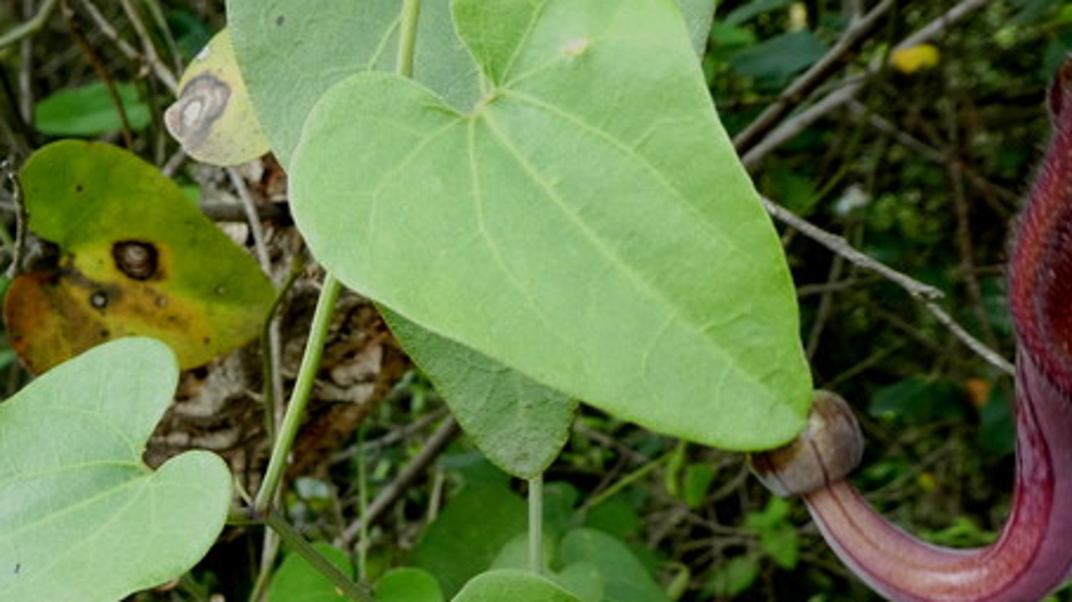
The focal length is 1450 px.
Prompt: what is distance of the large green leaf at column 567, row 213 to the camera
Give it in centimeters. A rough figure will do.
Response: 11 centimeters

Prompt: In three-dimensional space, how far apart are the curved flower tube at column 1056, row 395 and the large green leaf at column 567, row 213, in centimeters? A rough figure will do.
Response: 5 centimeters

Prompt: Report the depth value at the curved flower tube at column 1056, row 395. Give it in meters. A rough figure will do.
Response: 0.13 meters

